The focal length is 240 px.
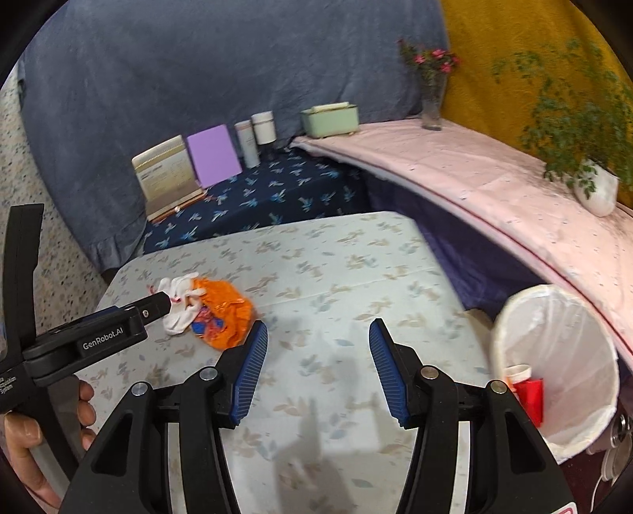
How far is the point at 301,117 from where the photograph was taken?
85.9cm

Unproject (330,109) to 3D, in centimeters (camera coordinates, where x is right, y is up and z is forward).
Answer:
(4.2, 55.7, 74.5)

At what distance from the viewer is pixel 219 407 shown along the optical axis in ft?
0.20

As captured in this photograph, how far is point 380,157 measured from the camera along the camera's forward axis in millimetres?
565

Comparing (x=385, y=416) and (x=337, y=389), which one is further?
(x=337, y=389)

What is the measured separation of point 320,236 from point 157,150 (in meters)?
0.73

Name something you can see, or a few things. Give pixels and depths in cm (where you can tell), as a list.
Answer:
- green box (330, 119): 76.2 cm
- flower vase (431, 99): 79.7 cm
- white-lined bin (554, 356)
- potted plant (594, 186)
- cloth (178, 305): 29.6 cm
- wrapper (226, 316): 28.7 cm

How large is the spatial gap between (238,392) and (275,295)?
0.873 feet

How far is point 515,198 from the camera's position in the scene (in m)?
0.39

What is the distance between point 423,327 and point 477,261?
43.2 cm

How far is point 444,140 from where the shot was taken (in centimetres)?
72.2

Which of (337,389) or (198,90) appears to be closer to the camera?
(337,389)

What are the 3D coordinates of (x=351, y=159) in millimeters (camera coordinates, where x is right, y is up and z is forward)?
(94, 300, 644)

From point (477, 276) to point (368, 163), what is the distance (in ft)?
1.43

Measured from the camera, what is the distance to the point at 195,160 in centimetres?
77.5

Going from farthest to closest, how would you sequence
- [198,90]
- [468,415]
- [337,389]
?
1. [198,90]
2. [337,389]
3. [468,415]

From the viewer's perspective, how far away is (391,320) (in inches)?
10.86

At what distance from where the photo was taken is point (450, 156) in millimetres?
589
